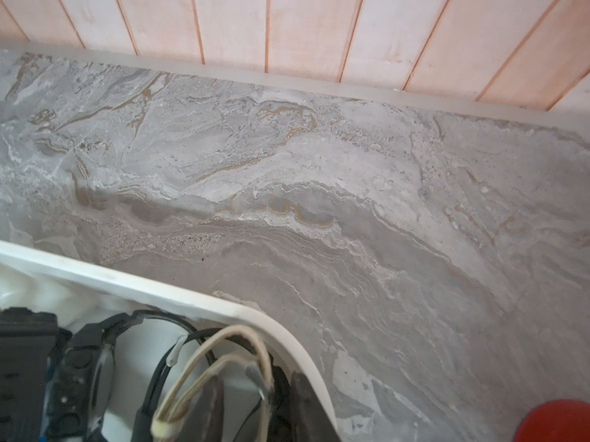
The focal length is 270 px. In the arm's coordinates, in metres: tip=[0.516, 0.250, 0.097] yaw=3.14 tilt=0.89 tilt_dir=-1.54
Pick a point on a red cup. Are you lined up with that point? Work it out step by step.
Red cup: at (576, 439)
Spot straight below the gripper: (266, 380)
Gap right in the picture ≈ 0.156 m
Gap up in the picture ≈ -0.022 m
Picture right, in the arm's axes = (cos(yaw), sin(yaw)) = (cos(3.14), sin(3.14)) = (-1.000, 0.002)
Picture up, in the arm's axes = (-sin(yaw), cos(yaw)) = (-0.002, -1.000)
Move = gap right · picture right + gap up · picture up = 0.156 · (-1.000, 0.002) + (-0.022) · (-0.002, -1.000) = (-0.156, 0.022) m
New position = tip + move = (0.516, 0.250) + (-0.156, 0.022) = (0.360, 0.272) m
Distance to move = √((-0.156)² + 0.022²) = 0.158 m
Lined up (within 0.02 m)? 0.158 ≥ 0.02, so no
